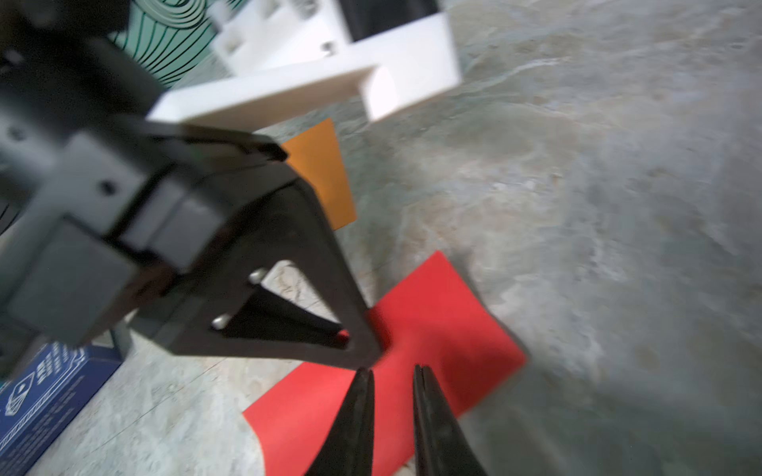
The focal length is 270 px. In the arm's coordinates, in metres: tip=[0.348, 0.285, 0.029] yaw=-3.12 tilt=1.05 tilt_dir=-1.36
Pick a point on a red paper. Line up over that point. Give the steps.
Red paper: at (437, 329)
Spot straight below the gripper: (408, 392)
Gap right in the image ≈ 0.015 m
Gap up in the image ≈ 0.024 m
Image right, in the arm's axes = (cos(yaw), sin(yaw)) = (cos(-3.12), sin(-3.12)) = (-1.000, -0.022)
Image up, in the arm's axes = (-sin(yaw), cos(yaw)) = (0.022, -1.000)
Move = gap right × image right + gap up × image up = 0.015 × (-1.000, -0.022) + 0.024 × (0.022, -1.000) = (-0.014, -0.024) m
Target = tip + move = (0.348, 0.285) + (-0.014, -0.024) = (0.334, 0.261) m
Distance to move = √((-0.014)² + (-0.024)²) = 0.028 m
Lined up before moving (within 0.02 m)? 0.028 ≥ 0.02, so no
